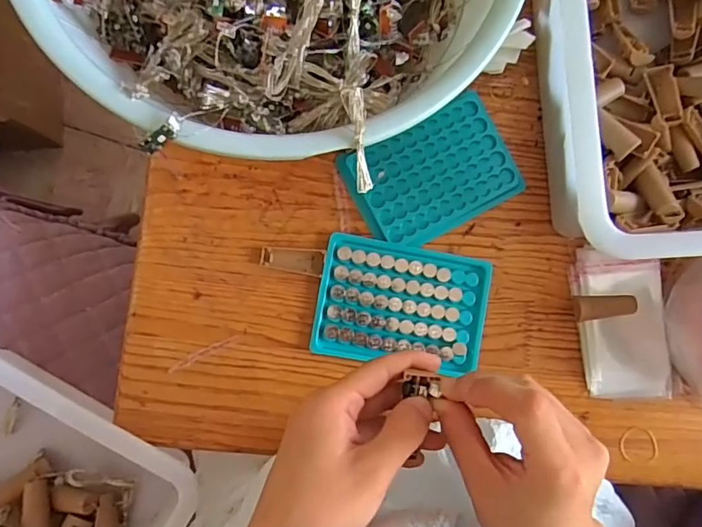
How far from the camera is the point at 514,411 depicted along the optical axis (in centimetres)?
22.2

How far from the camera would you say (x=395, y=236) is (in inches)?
16.09

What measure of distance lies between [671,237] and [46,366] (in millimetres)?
521

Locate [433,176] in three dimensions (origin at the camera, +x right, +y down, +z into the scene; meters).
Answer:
(0.068, -0.070, 0.410)

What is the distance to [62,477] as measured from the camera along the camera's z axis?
0.462 meters

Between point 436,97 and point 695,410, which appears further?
point 695,410

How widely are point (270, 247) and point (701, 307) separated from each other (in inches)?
12.82

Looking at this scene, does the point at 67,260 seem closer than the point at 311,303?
No

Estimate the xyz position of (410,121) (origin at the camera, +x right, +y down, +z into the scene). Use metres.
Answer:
(0.037, -0.087, 0.312)

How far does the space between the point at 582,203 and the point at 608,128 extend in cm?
8.6

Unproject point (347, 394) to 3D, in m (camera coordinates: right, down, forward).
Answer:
(-0.002, 0.066, 0.257)

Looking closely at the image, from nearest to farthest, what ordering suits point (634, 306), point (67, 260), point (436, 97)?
point (436, 97) < point (634, 306) < point (67, 260)

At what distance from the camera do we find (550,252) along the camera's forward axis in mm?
415

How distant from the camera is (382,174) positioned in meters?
0.410

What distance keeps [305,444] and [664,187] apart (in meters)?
0.301

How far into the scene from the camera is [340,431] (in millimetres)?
248

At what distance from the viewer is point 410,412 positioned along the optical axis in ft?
0.843

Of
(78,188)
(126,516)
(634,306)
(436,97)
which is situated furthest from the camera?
(78,188)

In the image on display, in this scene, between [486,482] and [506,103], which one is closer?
[486,482]

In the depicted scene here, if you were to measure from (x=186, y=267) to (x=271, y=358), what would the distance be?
9.8 cm

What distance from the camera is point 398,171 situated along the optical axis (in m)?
0.411

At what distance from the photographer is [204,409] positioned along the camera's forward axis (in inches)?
15.84

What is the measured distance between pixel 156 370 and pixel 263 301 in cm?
9.6
